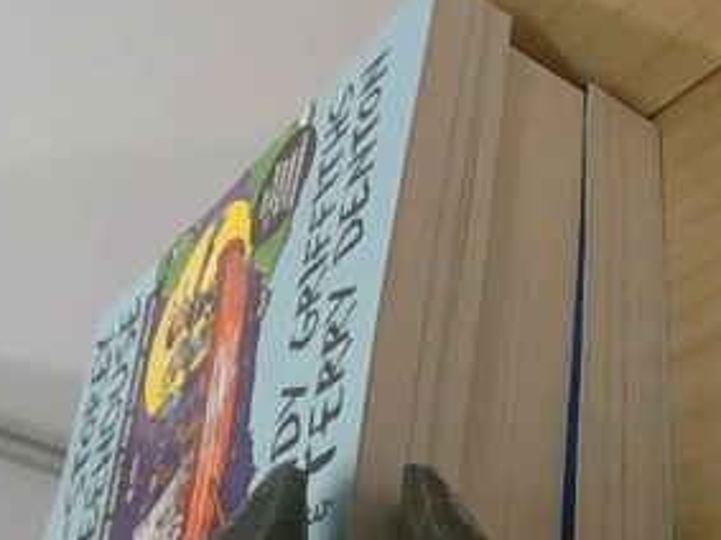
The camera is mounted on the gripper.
The distance between the lens and the light blue book seen at (327,266) is 19 cm.
The estimated depth of the spot at pixel (656,294) from the camera is 20 cm.
In camera coordinates, the spot at pixel (523,212) has a depth of 19 cm.
The z-distance from the camera to the spot at pixel (587,225) is 20 cm.
The scene depth at the spot at pixel (159,357) is 27 cm.
distance from the spot at pixel (523,212) to the light blue book seen at (327,266) is roughly 4 cm
